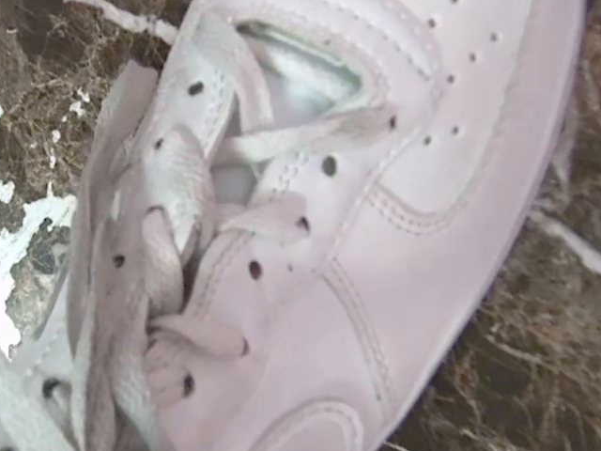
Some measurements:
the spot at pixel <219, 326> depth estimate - 12 cm.
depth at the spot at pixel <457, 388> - 20 cm.
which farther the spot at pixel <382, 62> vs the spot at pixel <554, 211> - The spot at pixel <554, 211>.
